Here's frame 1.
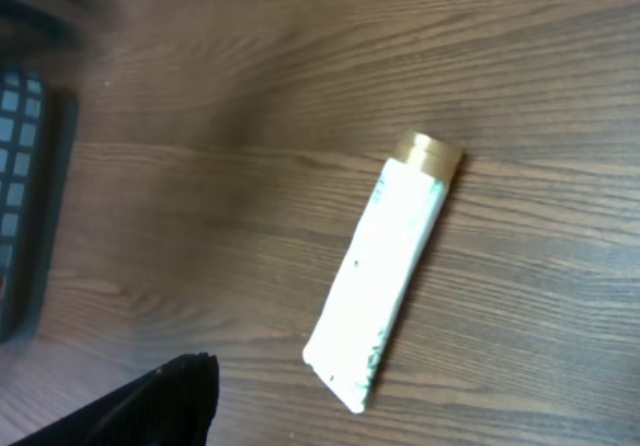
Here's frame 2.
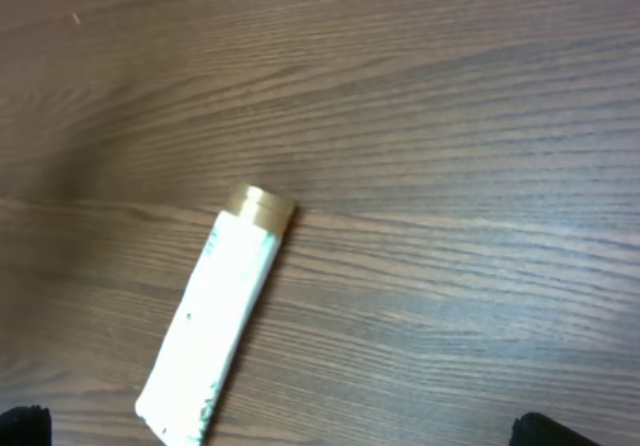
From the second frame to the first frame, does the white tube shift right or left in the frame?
right
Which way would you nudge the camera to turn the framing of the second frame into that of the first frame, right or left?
left
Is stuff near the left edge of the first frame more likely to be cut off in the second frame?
yes
